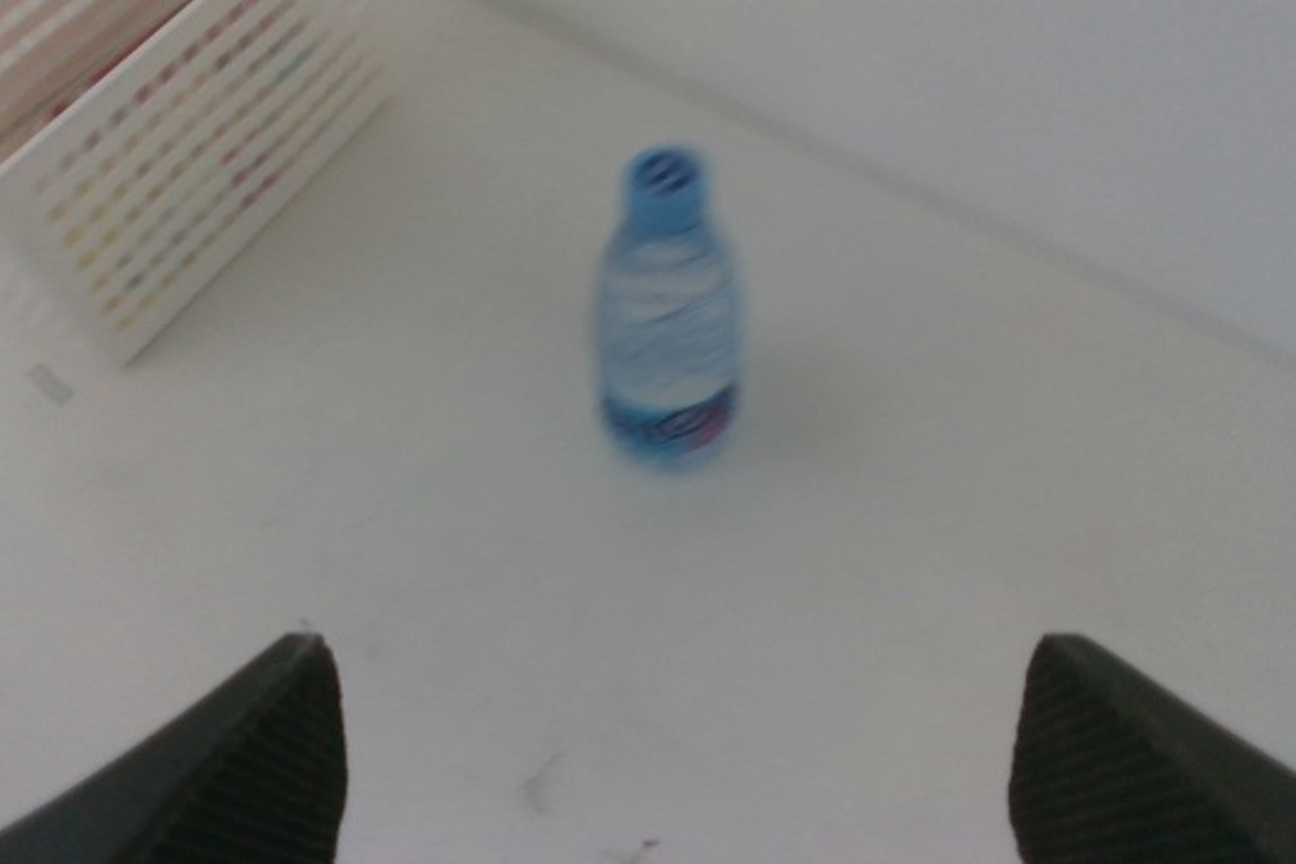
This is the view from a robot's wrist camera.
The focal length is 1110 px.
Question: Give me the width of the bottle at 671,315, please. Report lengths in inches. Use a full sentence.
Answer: The width across the bottle at 671,315 works out to 2.3 inches.

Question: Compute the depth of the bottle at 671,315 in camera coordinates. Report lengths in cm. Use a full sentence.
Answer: The bottle at 671,315 has a depth from the camera of 43.5 centimetres.

